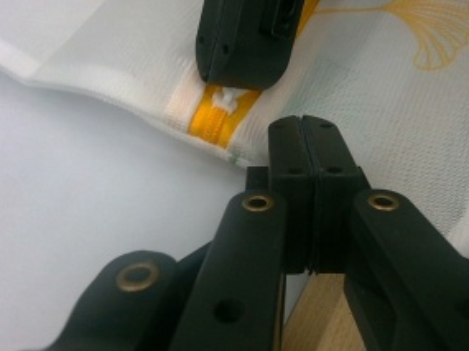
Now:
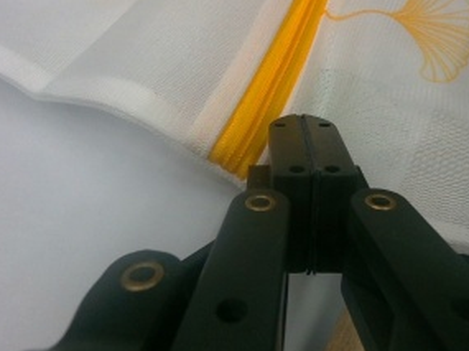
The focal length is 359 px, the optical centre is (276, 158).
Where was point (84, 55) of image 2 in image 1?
[74, 42]
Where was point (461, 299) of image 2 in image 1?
on the gripper
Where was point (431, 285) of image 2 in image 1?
on the gripper
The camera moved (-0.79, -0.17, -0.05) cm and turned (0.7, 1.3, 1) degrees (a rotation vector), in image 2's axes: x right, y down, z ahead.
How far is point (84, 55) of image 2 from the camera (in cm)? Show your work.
Same point in image 1: (74, 42)
Lens distortion: small
Without the rotation = (74, 42) rotated by (-0.7, -1.3, -1) degrees = (62, 49)
Disparity in x = 62 - 84 = -22 px
Pixels from centre = 62 - 276 = -214 px
Depth = (focal length · move right - pixels from centre · move ahead) / disparity = (359 · (-0.79) - (-214) · (-0.05)) / (-22) = (-283.61 - 10.7) / (-22) = -294.31 / (-22) = 13.4 cm
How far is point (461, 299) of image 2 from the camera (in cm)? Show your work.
Same point in image 1: it moves with the camera, so can't triangulate
Depth ≈ 5.2 cm
